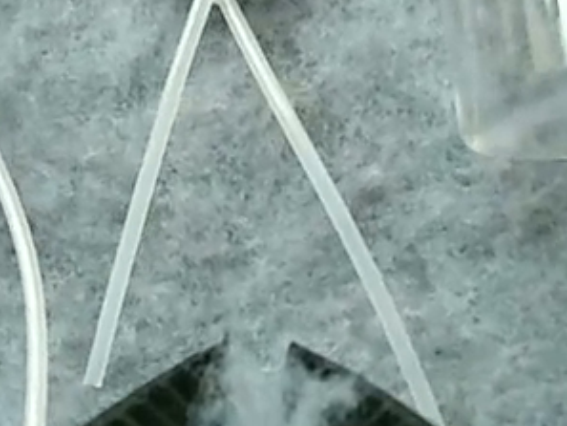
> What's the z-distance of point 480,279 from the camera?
13.7 cm
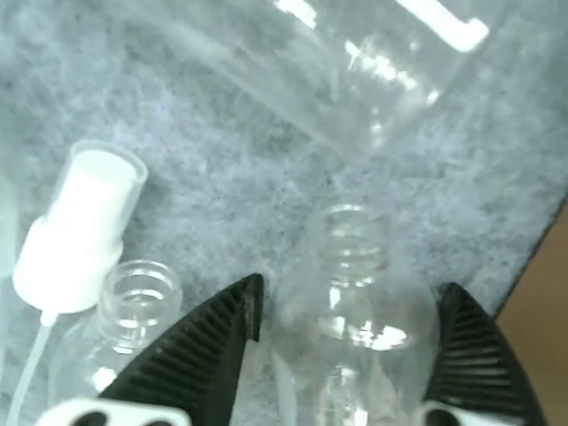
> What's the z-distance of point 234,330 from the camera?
10.2 cm
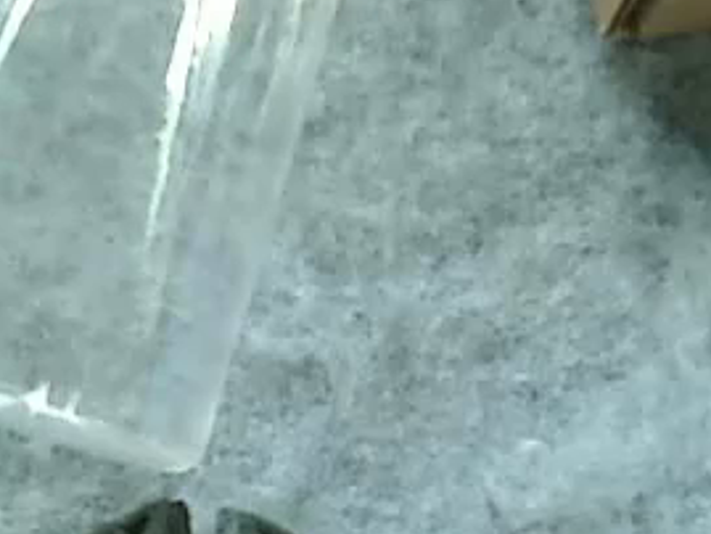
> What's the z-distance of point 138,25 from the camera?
14.4 cm
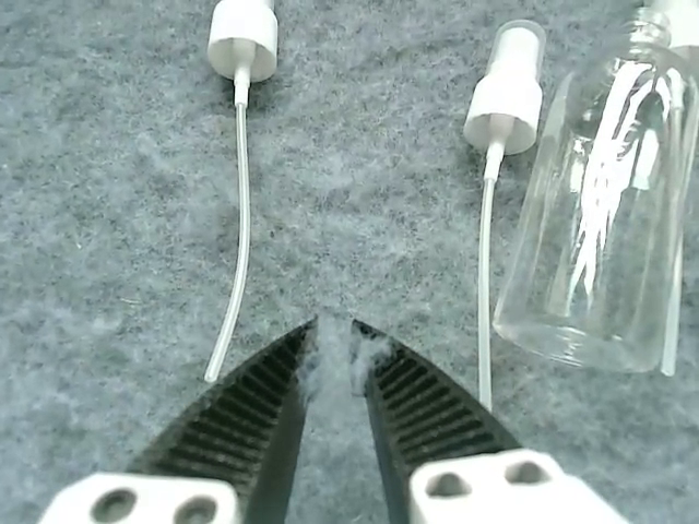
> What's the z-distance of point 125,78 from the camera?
18.6 cm
